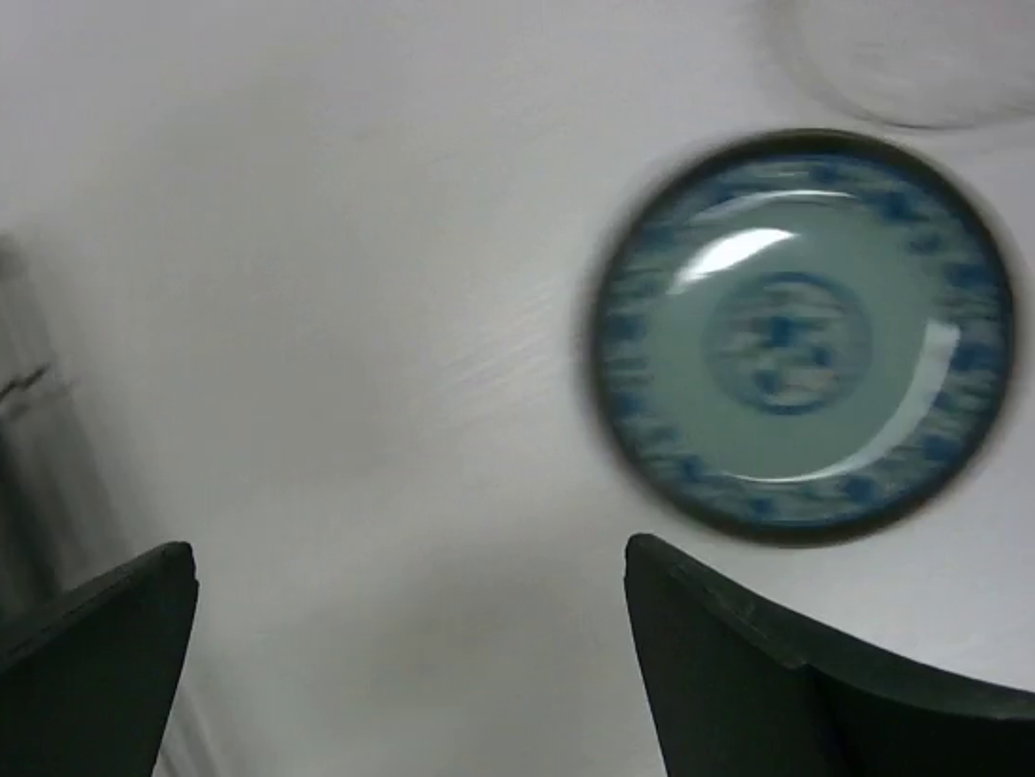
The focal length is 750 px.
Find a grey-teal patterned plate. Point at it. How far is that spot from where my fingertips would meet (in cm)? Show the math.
Where the fingertips would meet: at (409, 554), depth ~ 14.9 cm
Grey-teal patterned plate: at (800, 338), depth ~ 27.9 cm
Forward = object depth - fingertip depth = 27.9 - 14.9 = 13.0 cm
Right of the fingertips ~ 14.2 cm
Down from the fingertips ~ -6.4 cm
Straight-line distance = sqrt(forward**2 + right**2 + down**2) = sqrt(13.0**2 + 14.2**2 + (-6.4)**2) = 20.3 cm
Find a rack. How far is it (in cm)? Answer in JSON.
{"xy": [32, 389], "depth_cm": 33.9}
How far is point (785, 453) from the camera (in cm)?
28.2
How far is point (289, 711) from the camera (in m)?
0.32
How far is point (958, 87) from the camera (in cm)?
26.8
